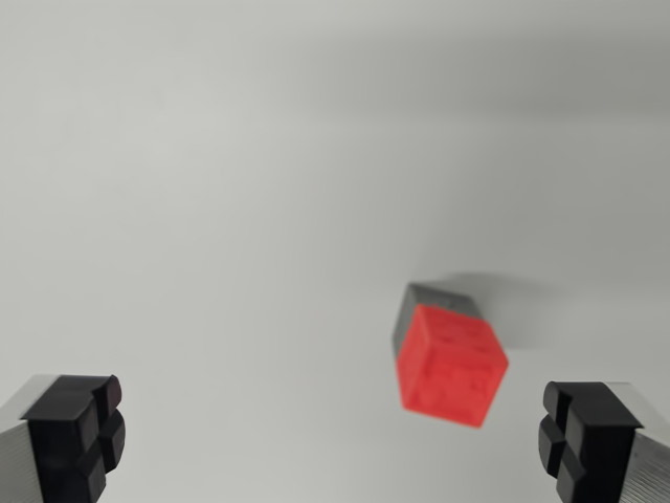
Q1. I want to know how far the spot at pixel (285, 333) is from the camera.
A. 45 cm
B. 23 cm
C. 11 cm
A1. A

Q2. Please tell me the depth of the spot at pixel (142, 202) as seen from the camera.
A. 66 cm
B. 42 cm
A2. B

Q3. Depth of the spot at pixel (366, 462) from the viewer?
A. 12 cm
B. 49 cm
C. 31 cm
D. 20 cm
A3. B

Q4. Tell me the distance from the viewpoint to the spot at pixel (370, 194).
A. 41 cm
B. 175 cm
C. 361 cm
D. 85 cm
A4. A

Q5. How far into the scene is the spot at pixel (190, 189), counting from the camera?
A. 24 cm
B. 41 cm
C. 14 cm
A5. B

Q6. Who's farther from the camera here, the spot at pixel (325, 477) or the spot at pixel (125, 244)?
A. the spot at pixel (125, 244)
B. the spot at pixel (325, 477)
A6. B

